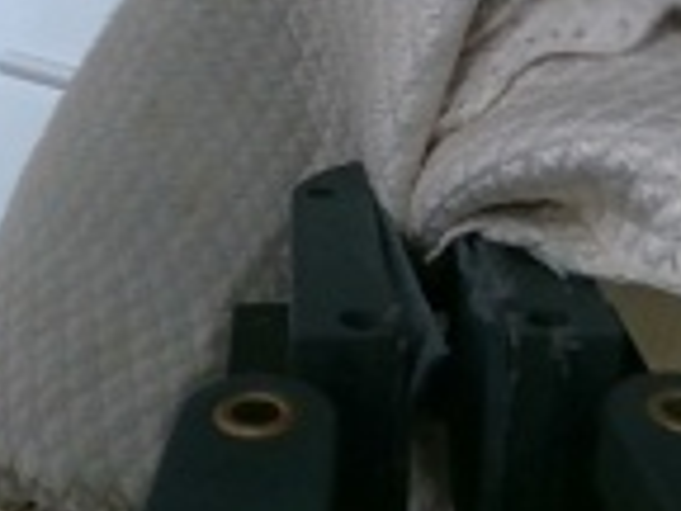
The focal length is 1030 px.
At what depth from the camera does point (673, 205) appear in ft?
0.257

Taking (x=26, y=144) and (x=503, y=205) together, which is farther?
(x=26, y=144)

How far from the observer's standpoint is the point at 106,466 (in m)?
0.095

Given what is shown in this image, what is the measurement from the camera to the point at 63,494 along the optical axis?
9.6cm

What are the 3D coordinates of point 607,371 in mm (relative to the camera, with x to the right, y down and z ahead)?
(19, 8, 74)

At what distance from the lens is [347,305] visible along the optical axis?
0.251 ft

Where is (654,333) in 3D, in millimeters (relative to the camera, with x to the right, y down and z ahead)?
(34, 8, 113)

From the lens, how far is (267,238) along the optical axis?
99 millimetres

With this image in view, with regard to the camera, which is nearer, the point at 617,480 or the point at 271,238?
the point at 617,480

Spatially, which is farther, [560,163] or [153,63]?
[153,63]

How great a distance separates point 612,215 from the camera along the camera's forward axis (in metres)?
0.083

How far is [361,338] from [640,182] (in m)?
0.025

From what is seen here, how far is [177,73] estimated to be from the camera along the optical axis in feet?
0.332

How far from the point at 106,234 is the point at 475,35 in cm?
4.0

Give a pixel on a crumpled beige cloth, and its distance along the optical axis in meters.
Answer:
(508,11), 0.090 meters

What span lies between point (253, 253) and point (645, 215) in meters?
0.037

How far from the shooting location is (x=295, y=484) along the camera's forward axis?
6.2 centimetres

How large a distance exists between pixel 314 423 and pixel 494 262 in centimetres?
2.5
